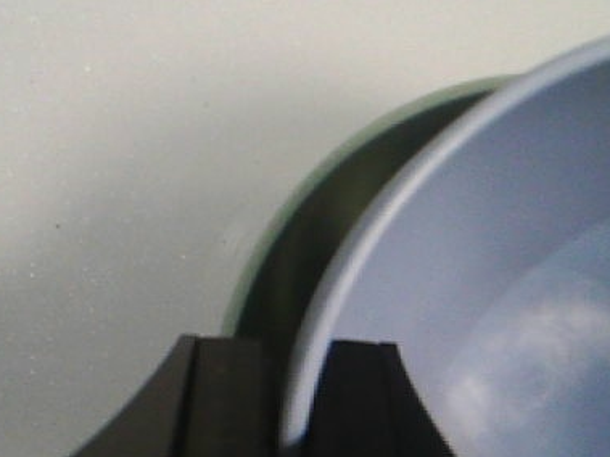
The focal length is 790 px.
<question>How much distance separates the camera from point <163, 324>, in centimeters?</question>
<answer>I'd estimate 19.2 centimeters.</answer>
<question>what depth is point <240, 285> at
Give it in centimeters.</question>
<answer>It's roughly 19.4 centimeters from the lens.</answer>
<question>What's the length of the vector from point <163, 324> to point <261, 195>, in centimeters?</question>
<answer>approx 4.0 centimeters</answer>
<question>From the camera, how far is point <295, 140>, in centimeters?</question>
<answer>I'd say 19.7 centimeters.</answer>
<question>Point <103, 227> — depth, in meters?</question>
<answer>It's roughly 0.190 meters from the lens.</answer>
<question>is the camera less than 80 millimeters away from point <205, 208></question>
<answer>nope</answer>
